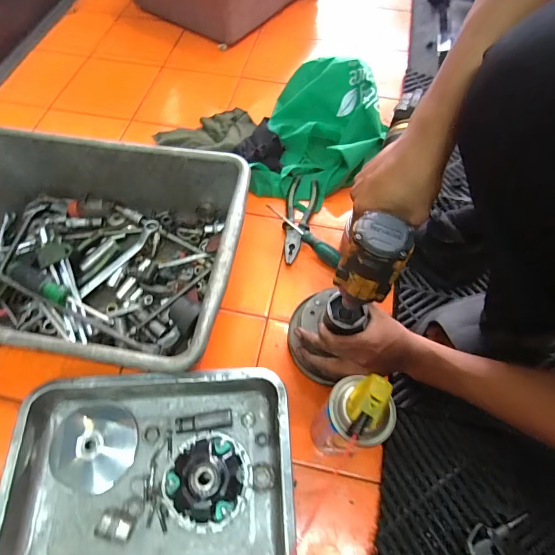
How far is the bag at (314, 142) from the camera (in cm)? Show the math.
Edge pixels: (317, 58), (317, 208)
Physical size across the view ≈ 29.7 cm
Size in the image = 208 − 58 = 150 px
Focal length ≈ 370 px
Distance = focal length × physical size / size in the image = 370 × 29.7 / 150 = 73.3 cm
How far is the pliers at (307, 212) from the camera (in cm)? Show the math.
Edge pixels: (312, 181), (291, 264)
Physical size across the view ≈ 15.9 cm
Size in the image = √((312 − 291)² + (264 − 181)²) = 86 px
Distance = focal length × physical size / size in the image = 370 × 15.9 / 86 = 68.4 cm
